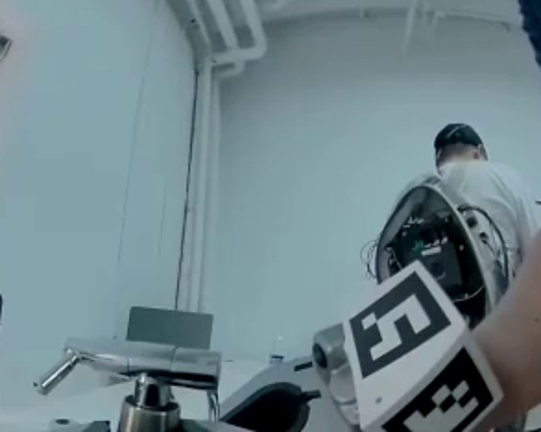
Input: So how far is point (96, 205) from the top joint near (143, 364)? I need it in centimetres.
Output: 82.7 cm
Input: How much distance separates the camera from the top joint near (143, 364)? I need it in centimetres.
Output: 8.2 cm
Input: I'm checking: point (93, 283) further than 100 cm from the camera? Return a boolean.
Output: False
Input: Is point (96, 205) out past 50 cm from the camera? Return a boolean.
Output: True
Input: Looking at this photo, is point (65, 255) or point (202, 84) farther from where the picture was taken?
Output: Point (202, 84)
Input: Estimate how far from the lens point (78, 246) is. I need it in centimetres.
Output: 64.4 cm
